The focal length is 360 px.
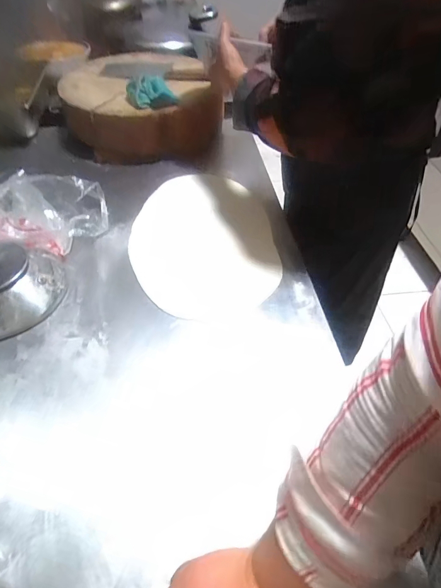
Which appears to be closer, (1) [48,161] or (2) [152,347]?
(2) [152,347]

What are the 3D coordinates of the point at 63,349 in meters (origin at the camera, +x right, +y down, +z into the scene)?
(-0.225, 0.079, 0.522)

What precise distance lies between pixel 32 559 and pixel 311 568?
0.900ft

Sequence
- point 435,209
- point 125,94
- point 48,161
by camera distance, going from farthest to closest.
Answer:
point 435,209
point 48,161
point 125,94

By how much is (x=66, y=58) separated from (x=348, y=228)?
0.984 m

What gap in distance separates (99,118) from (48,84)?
1.413 feet

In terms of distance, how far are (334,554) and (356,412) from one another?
104mm

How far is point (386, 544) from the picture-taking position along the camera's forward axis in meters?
0.237

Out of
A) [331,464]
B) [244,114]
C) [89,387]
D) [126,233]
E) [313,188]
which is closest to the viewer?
[331,464]

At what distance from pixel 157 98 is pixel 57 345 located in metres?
0.596

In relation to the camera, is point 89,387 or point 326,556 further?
point 89,387

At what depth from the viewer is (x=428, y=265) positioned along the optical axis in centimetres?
149.8

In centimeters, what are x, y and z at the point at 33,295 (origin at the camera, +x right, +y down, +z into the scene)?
(-31.4, 0.3, 60.9)

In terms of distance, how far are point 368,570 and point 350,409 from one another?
0.364ft

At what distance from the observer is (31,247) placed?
0.590m

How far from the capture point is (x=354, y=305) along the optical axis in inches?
36.77

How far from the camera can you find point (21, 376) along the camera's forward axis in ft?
1.635

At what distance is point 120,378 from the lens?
1.725ft

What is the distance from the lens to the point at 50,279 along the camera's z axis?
0.573 meters

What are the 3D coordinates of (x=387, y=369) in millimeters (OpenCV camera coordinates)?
(104, 47, 226)

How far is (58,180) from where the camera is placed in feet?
2.357

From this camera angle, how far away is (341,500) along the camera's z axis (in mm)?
243
